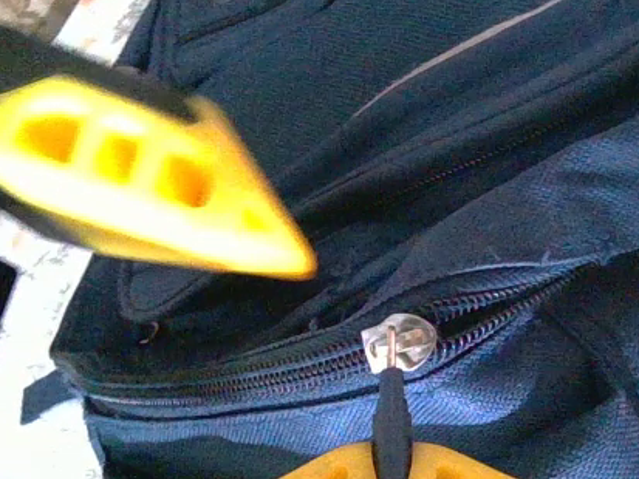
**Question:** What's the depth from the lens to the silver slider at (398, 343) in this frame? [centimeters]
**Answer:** Maybe 10.8 cm.

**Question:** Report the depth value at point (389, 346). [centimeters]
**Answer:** Its depth is about 10.8 cm.

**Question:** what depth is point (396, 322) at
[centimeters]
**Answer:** 11.0 cm, roughly.

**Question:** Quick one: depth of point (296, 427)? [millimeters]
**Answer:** Close to 131 mm.

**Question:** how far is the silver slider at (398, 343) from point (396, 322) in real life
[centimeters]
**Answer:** My estimate is 0.4 cm.

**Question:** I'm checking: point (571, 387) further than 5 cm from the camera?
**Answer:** yes

